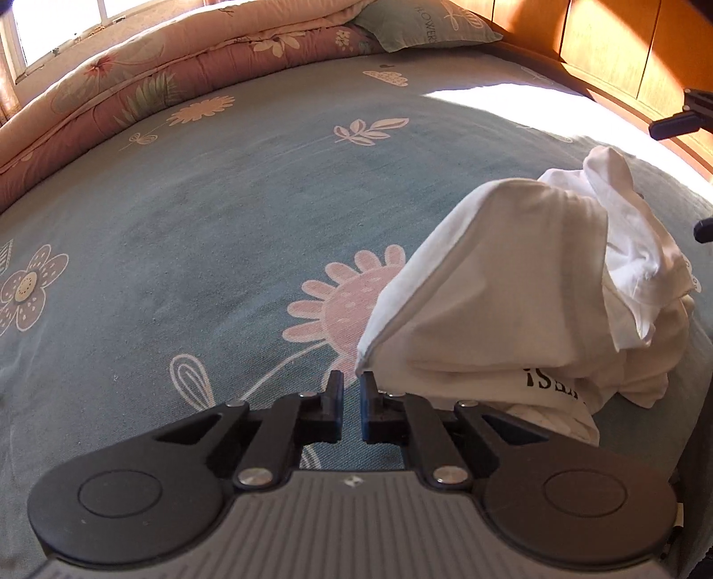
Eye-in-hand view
Query: What depth would a depth sensor at the camera report for point column 206, row 142? No need to be exact.
Result: 47 cm
Query: What depth would a depth sensor at the camera report for point column 263, row 262? No need to be exact.
Result: 31 cm
Query: What depth would a depth sensor at the camera report for point column 626, row 408? No need to be exact.
Result: 17 cm
Query: What depth would a depth sensor at the camera report for point column 205, row 295? No need to be exact.
Result: 29 cm
